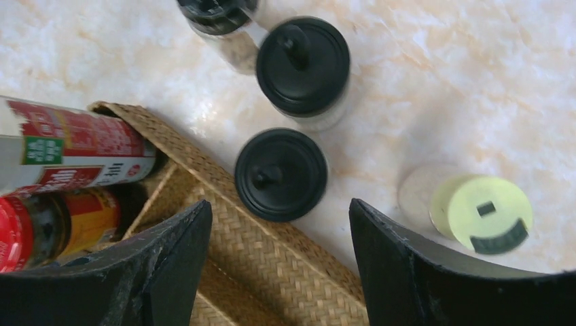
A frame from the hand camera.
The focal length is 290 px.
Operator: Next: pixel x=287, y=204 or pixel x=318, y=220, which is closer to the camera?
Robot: pixel x=287, y=204
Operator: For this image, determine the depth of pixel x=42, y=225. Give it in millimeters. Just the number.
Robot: 204
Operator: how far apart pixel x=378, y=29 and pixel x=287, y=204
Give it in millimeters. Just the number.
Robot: 206
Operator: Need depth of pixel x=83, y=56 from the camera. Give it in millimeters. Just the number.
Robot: 338
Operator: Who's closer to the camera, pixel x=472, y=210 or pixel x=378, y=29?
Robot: pixel x=472, y=210
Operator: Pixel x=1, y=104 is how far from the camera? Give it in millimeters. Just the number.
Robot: 166
